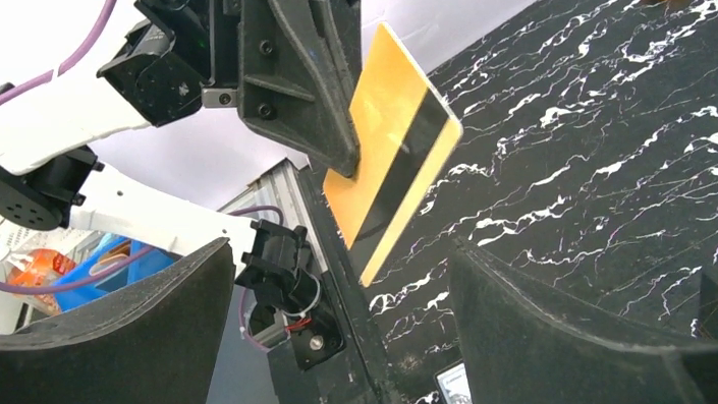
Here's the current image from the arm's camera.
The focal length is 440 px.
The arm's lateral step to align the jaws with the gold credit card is 0.022 metres to the right.
